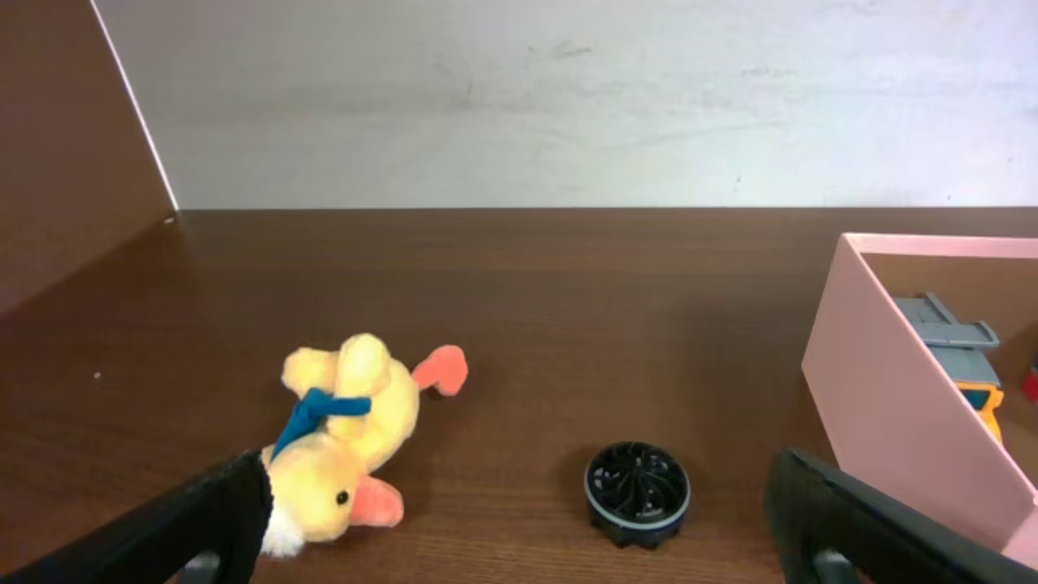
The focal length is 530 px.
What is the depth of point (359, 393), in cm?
27.2
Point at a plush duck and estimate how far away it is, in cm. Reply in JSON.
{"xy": [354, 386], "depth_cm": 27.1}
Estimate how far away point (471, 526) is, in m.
0.275
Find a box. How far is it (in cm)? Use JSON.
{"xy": [913, 443], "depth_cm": 22.1}
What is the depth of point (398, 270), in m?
0.518
